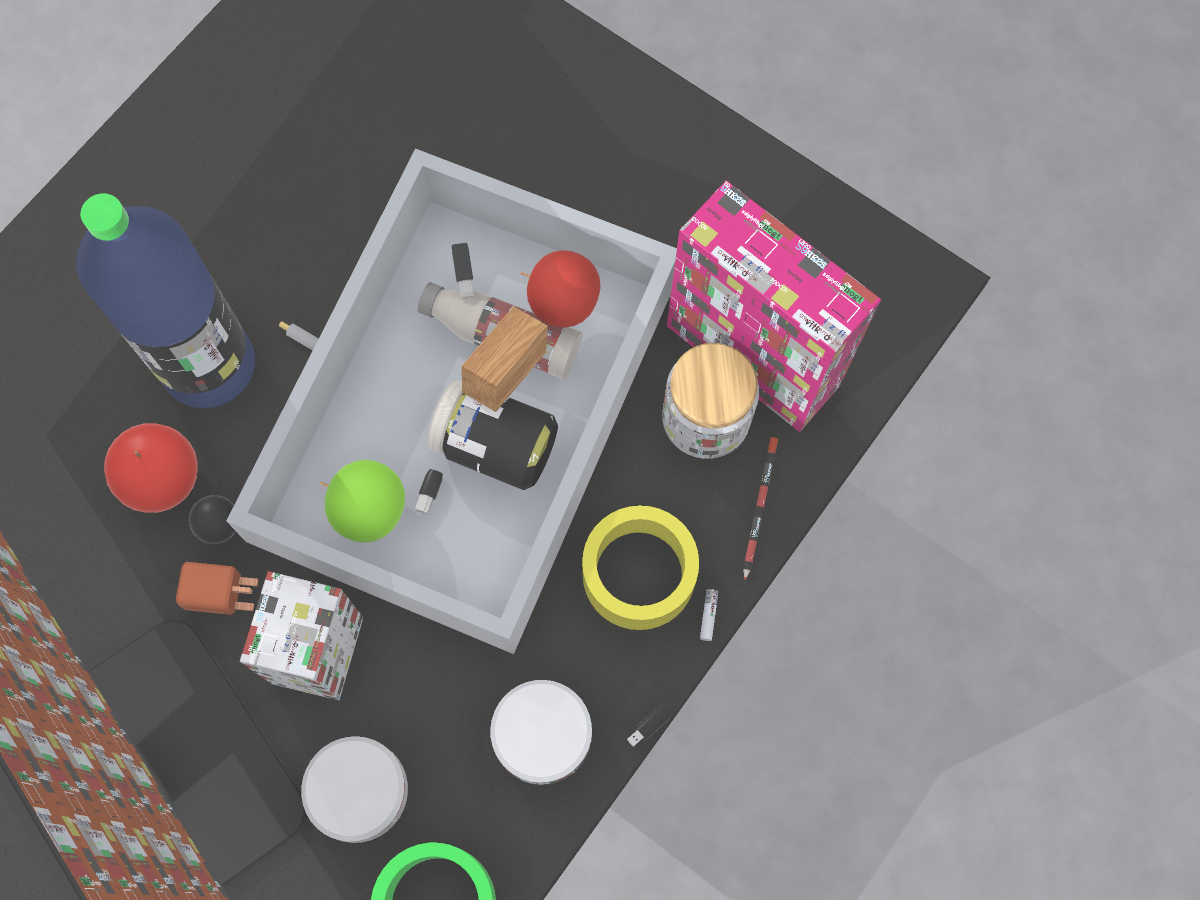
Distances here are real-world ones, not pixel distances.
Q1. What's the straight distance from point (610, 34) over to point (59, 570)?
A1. Roughly 0.73 metres

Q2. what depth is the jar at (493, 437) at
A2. Roughly 1.27 metres

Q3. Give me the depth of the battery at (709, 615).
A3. Roughly 1.29 metres

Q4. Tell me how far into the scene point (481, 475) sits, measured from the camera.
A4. Roughly 1.34 metres

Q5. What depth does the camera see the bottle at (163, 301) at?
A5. Roughly 1.14 metres

